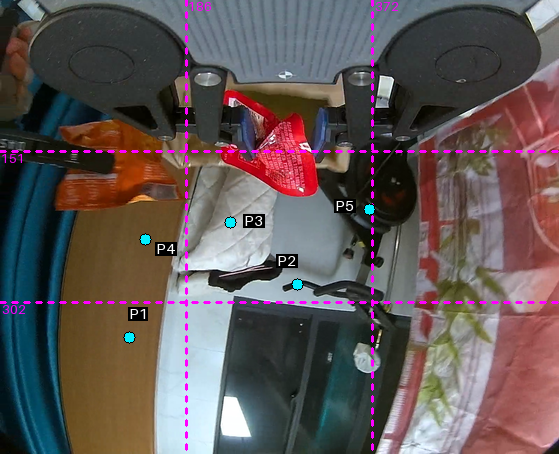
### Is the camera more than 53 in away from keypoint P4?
no

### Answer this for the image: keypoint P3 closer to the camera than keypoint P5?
yes

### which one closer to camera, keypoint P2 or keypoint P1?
keypoint P1

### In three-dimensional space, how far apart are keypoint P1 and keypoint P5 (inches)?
43.4

